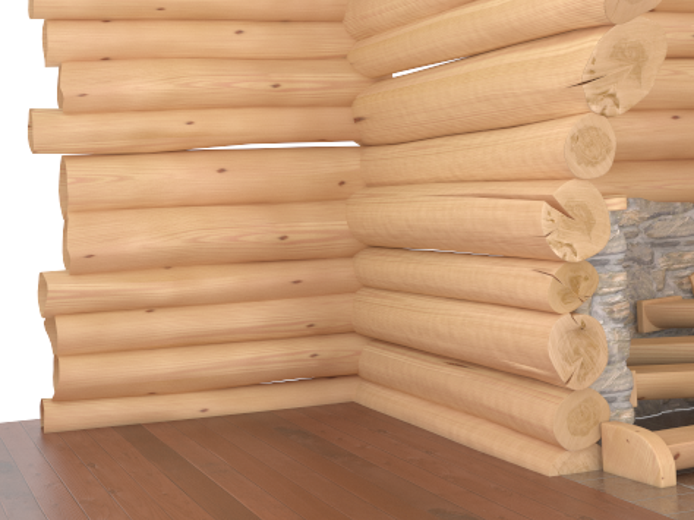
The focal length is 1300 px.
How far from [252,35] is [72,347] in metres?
2.65

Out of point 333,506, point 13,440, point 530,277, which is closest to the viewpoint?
point 333,506

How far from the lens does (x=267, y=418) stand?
9.52 metres

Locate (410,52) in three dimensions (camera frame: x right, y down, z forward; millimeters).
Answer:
(440, -1436, 8897)

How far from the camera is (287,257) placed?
9.90 m

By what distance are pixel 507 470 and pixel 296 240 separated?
3018 millimetres

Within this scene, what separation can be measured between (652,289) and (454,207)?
67.3 inches

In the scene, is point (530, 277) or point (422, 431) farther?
point (422, 431)

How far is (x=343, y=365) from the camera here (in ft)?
33.0

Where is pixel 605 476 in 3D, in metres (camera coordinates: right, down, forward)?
(1.41, 1.17, 7.17)

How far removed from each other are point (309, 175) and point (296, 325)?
3.78 ft

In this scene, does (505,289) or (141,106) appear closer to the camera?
(505,289)

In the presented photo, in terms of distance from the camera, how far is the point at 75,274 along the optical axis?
9.37 m

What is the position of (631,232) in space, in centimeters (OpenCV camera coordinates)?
(192, -19, 877)

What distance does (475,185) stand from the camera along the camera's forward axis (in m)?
8.11

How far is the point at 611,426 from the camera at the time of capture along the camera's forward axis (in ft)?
23.6

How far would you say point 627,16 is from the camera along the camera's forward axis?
21.6 ft

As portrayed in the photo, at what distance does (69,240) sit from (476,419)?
318 centimetres

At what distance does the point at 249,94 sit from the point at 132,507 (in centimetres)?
373

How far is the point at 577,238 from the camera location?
7172 millimetres

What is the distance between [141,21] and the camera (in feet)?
31.0

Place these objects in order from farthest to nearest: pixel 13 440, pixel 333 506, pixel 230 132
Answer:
pixel 230 132 > pixel 13 440 > pixel 333 506

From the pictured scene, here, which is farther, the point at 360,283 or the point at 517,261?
the point at 360,283
